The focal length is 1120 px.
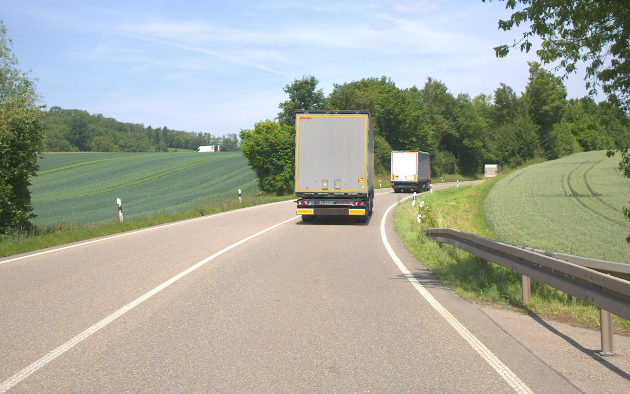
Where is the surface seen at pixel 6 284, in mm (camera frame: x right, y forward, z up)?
(-4470, 16403, -1330)

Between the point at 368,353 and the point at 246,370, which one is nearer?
the point at 246,370

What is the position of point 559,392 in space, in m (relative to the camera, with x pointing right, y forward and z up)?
(1.80, 8.22, -1.44)

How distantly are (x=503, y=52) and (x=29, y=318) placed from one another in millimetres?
7242

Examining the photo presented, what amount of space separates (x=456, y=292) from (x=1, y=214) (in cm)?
2569

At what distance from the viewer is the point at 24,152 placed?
39.0m

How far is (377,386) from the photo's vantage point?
8401mm

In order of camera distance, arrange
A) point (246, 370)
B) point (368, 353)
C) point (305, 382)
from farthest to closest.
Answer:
1. point (368, 353)
2. point (246, 370)
3. point (305, 382)

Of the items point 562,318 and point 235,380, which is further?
point 562,318

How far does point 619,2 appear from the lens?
49.1 ft

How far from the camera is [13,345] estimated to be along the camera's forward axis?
10.3 meters

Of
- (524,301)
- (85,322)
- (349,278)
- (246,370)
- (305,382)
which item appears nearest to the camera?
(305,382)

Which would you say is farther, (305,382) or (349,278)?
(349,278)

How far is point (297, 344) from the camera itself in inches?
413

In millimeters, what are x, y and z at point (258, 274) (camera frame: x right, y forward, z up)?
(-896, 18448, -1325)

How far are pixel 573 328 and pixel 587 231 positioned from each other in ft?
150

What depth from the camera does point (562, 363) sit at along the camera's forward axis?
9.50 m

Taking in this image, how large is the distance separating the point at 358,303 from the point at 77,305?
3.47 metres

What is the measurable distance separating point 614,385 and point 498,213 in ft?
221

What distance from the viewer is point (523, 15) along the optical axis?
1444cm

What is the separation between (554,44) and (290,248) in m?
8.87

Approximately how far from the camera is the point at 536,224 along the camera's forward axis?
6325cm

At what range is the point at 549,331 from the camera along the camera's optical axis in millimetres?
11679
